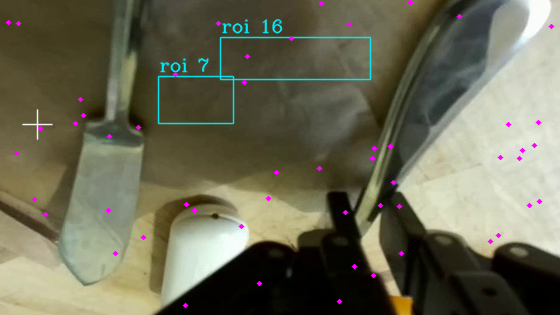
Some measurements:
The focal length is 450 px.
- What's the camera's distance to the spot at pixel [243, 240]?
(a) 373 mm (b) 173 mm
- b
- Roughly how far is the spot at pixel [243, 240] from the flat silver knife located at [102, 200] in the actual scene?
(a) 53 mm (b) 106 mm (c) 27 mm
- a
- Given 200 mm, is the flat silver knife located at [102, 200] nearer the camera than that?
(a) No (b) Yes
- b
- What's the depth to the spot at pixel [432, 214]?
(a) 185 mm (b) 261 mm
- a
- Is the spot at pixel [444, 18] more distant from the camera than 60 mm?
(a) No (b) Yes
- b
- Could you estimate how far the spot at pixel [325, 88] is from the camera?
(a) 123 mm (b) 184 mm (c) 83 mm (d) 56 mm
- a
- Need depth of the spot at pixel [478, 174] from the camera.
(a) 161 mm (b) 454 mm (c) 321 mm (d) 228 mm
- a
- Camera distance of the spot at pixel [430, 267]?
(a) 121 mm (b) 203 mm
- a
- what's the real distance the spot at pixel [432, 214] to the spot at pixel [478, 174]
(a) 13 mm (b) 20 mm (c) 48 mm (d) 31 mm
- d
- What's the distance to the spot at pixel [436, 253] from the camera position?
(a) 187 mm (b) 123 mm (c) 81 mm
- b
